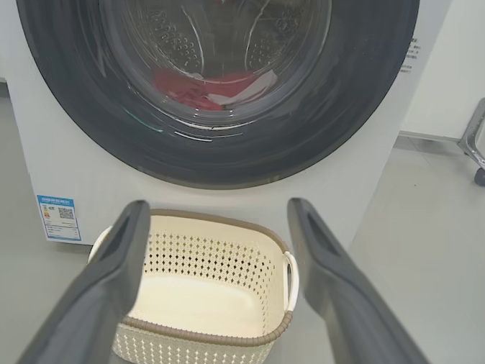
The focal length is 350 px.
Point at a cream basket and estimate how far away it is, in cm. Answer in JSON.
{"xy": [208, 319], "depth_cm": 57.2}
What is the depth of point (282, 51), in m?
0.486
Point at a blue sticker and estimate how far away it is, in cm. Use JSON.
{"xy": [57, 207], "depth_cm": 59.9}
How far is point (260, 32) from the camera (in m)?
0.486
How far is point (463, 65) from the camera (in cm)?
100.6
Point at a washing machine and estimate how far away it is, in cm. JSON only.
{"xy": [217, 20], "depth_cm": 48.5}
